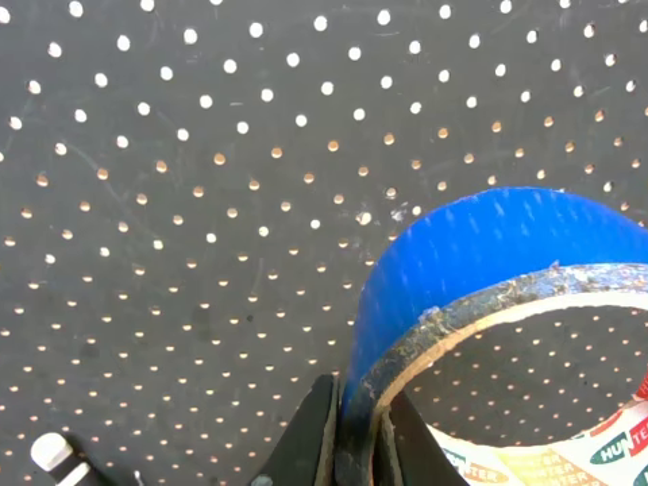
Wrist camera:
Prompt: Straight-line distance, the spot at pixel (83, 340) to the spot at pixel (114, 134), in cm? Tell me briefly.
Response: I'd say 11.7 centimeters.

Prompt: Determine whether the spot at pixel (83, 340) or the spot at pixel (114, 134) is closer to the camera. Tell me briefly.
Response: The spot at pixel (114, 134) is the nearer one.

Prompt: Tell me the distance between the spot at pixel (60, 440) and the spot at pixel (226, 320). Use cm. Tell me briefly.
Response: Best guess: 13.1 centimeters.

